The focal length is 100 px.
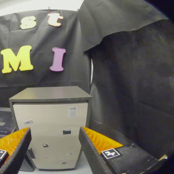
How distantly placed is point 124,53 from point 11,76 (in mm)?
1052

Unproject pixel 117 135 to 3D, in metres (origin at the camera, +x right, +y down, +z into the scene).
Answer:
(0.301, 0.452, 0.712)

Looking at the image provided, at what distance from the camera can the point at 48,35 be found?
0.866 m

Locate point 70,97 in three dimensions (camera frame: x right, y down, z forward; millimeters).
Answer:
(-68, 52, 411)

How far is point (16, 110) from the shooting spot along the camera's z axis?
1.076ft

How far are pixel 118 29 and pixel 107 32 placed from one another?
111 mm

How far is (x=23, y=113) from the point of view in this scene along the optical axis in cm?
34.2

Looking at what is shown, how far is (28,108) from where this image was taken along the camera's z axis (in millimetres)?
347

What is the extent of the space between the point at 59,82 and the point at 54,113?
661 millimetres

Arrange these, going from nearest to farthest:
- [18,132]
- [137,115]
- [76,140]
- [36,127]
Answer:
[18,132] → [36,127] → [76,140] → [137,115]

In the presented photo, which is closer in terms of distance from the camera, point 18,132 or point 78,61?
point 18,132

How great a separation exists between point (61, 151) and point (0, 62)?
1.112 m

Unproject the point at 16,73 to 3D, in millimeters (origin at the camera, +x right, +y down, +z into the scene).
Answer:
(-712, -174, 796)

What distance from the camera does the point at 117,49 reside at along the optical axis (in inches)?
24.53

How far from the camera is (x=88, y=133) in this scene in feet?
0.429

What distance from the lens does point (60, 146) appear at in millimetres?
430

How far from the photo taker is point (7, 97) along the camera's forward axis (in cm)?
80.1

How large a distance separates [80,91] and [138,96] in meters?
0.371

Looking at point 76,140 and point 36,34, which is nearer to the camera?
point 76,140

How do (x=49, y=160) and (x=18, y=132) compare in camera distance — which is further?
(x=49, y=160)

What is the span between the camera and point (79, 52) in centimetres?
99.1

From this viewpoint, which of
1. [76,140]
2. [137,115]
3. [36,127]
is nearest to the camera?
[36,127]

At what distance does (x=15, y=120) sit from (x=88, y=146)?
0.410m
